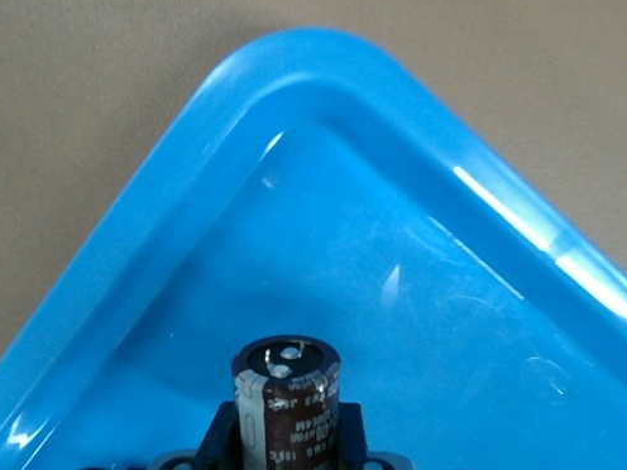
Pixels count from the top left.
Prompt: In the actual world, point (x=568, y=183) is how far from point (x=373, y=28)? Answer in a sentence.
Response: The distance is about 8.5 cm.

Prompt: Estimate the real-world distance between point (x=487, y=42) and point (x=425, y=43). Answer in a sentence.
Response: That's roughly 2.0 cm.

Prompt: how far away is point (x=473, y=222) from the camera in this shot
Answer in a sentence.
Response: Point (x=473, y=222) sits about 15.2 cm away.

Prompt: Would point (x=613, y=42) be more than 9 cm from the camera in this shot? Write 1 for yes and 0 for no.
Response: 1

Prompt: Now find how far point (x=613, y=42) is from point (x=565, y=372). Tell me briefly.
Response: About 11.6 cm.

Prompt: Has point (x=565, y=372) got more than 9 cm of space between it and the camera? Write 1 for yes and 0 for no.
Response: 1

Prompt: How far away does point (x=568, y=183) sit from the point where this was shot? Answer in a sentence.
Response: It's 16.9 cm away.

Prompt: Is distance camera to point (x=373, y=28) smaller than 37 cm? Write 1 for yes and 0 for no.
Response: 1

